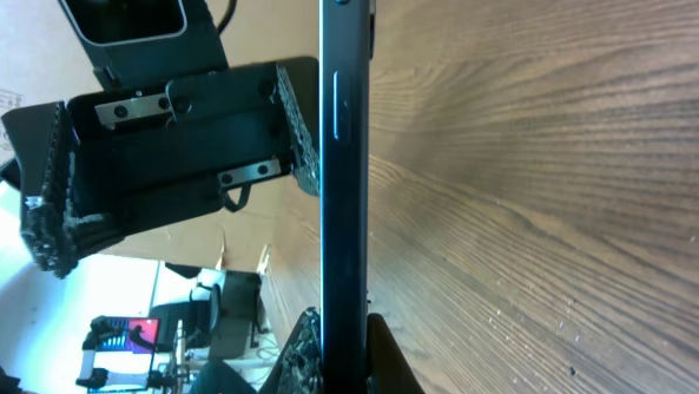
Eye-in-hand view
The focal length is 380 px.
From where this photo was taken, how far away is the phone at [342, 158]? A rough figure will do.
6cm
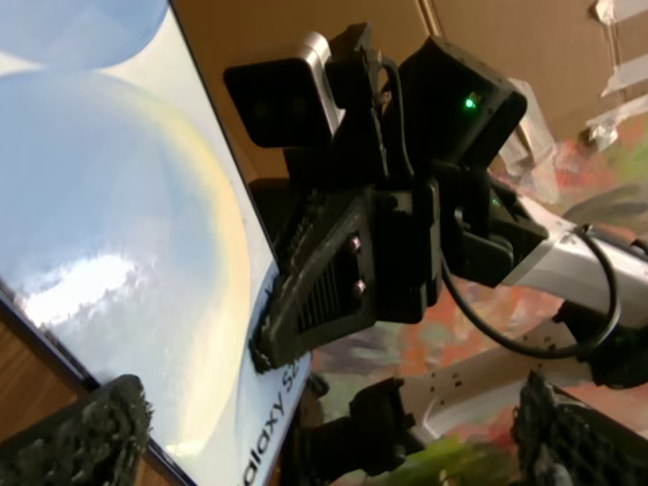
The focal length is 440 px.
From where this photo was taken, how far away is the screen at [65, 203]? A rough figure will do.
8cm
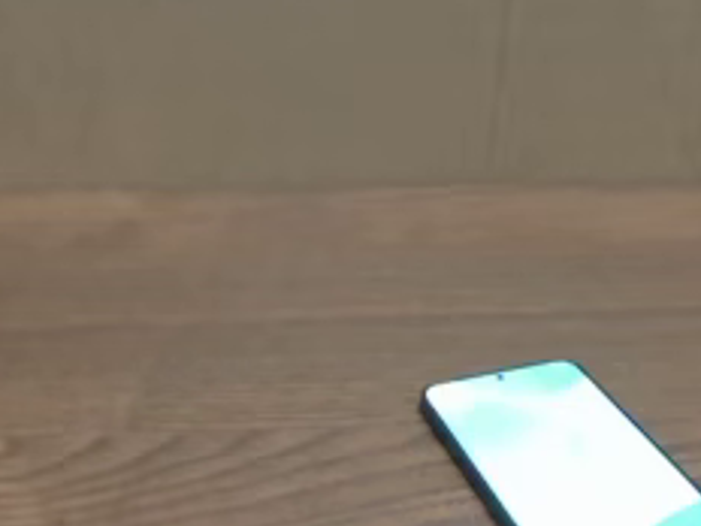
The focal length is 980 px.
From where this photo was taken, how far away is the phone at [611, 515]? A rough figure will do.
34cm
